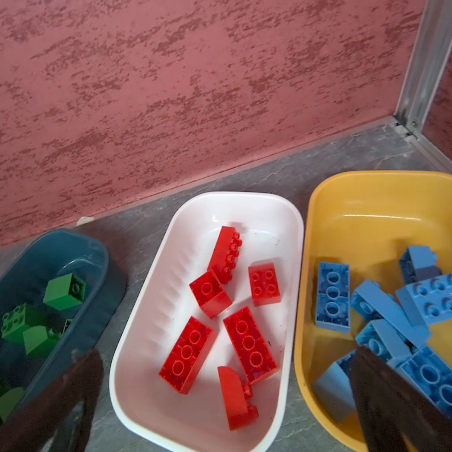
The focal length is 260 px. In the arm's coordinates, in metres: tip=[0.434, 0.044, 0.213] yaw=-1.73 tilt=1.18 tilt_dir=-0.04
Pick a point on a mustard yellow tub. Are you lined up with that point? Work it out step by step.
Mustard yellow tub: at (374, 212)
Where the gripper would land, going straight down: (272, 406)
Gap right in the picture ~ 0.147 m
Gap up in the picture ~ 0.188 m
Picture right, in the arm's axes = (cos(yaw), sin(yaw)) = (cos(-1.73), sin(-1.73)) = (-0.159, -0.987)
Picture up, in the arm's axes = (-sin(yaw), cos(yaw)) = (0.987, -0.159)
Move = gap right * picture right + gap up * picture up = 0.147 * (-0.159, -0.987) + 0.188 * (0.987, -0.159) = (0.162, -0.175) m
New position = tip + move = (0.434, 0.044) + (0.162, -0.175) = (0.596, -0.131) m
Distance to move = sqrt(0.162**2 + (-0.175)**2) = 0.238 m
Lined up (within 0.02 m)? 0.238 >= 0.02, so no
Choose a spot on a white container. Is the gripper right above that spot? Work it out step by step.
White container: at (183, 422)
Where the gripper would land, going straight down: (272, 406)
Gap right in the picture ~ -0.094 m
Gap up in the picture ~ -0.005 m
Picture right, in the arm's axes = (cos(yaw), sin(yaw)) = (cos(-1.73), sin(-1.73)) = (-0.159, -0.987)
Picture up, in the arm's axes = (-sin(yaw), cos(yaw)) = (0.987, -0.159)
Move = gap right * picture right + gap up * picture up = -0.094 * (-0.159, -0.987) + (-0.005) * (0.987, -0.159) = (0.010, 0.094) m
New position = tip + move = (0.434, 0.044) + (0.010, 0.094) = (0.444, 0.138) m
Distance to move = sqrt(0.010**2 + 0.094**2) = 0.095 m
Lined up (within 0.02 m)? 0.095 >= 0.02, so no
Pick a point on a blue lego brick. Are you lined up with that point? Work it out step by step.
Blue lego brick: at (447, 297)
Where the gripper would land, going straight down: (272, 406)
Gap right in the picture ~ 0.154 m
Gap up in the picture ~ 0.066 m
Picture right, in the arm's axes = (cos(yaw), sin(yaw)) = (cos(-1.73), sin(-1.73)) = (-0.159, -0.987)
Picture up, in the arm's axes = (-sin(yaw), cos(yaw)) = (0.987, -0.159)
Move = gap right * picture right + gap up * picture up = 0.154 * (-0.159, -0.987) + 0.066 * (0.987, -0.159) = (0.041, -0.162) m
New position = tip + move = (0.434, 0.044) + (0.041, -0.162) = (0.475, -0.118) m
Distance to move = sqrt(0.041**2 + (-0.162)**2) = 0.167 m
Lined up (within 0.02 m)? 0.167 >= 0.02, so no
